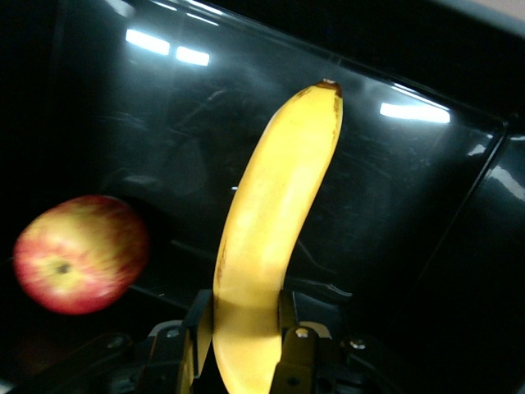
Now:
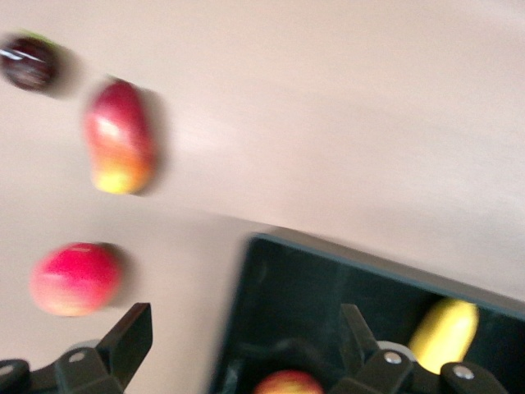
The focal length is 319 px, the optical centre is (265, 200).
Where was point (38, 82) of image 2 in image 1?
out of view
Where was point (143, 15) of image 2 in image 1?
out of view
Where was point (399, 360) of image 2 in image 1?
on the gripper
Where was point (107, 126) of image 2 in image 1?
out of view
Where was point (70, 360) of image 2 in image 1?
on the gripper
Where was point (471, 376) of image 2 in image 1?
on the gripper
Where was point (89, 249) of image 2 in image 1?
out of view
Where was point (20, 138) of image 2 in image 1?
out of view
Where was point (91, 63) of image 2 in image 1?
out of view
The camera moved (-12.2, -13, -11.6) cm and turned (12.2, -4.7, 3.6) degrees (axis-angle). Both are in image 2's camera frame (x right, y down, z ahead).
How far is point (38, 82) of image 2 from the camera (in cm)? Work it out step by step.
Same point in image 1: out of view, so can't triangulate
Depth ≈ 35.2 cm
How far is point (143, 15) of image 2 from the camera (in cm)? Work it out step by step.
Same point in image 1: out of view, so can't triangulate
Depth ≈ 36.1 cm
